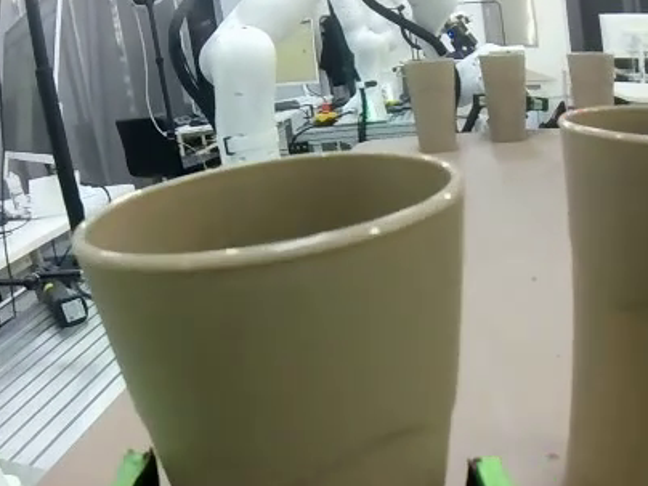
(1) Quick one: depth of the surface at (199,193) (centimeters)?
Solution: It's about 15.2cm away.
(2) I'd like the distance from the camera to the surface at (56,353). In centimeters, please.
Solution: Approximately 73.7cm.
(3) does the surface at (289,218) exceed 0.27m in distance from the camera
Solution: no
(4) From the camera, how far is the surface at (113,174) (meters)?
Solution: 4.533m or so.
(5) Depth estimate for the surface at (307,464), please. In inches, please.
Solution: About 3.7in.
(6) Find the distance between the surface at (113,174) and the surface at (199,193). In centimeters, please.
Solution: I get 473.9cm.
